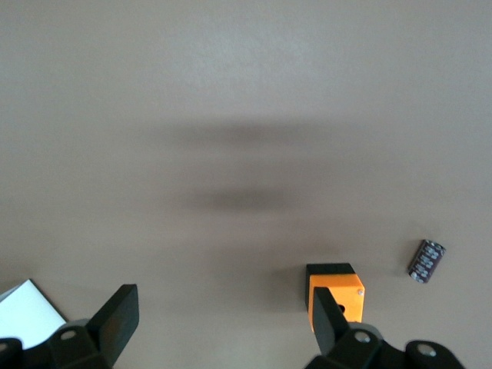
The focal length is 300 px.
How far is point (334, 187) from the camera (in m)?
0.437
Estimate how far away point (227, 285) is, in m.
0.489
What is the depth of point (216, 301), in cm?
49.9
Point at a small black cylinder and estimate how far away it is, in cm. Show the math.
Position in the image: (424, 259)
Edges: (414, 280), (435, 242)
Apparent size = sqrt((435 - 414)**2 + (280 - 242)**2) = 43 px
Physical size ~ 6.6 cm
Depth = focal length * physical size / apparent size = 300 * 6.6 / 43 = 46.0 cm
